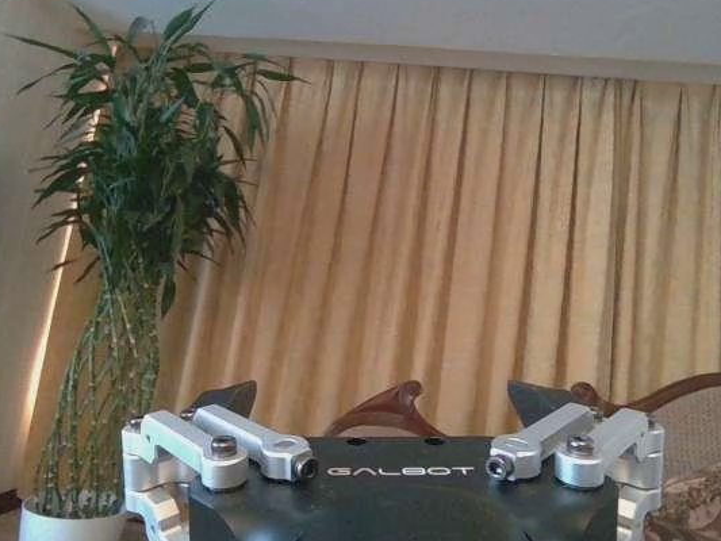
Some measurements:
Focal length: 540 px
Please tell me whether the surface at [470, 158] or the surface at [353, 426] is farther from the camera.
The surface at [470, 158] is further.

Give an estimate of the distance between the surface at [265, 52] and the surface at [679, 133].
About 1.90 meters apart.

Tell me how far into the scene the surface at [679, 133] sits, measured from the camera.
I'd say 2.38 meters.

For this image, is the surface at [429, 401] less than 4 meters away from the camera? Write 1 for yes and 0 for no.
1

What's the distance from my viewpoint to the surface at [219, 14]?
Around 2.24 meters.

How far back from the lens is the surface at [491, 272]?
2.35 meters or so.

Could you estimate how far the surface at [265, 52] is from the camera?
2.40 meters from the camera.

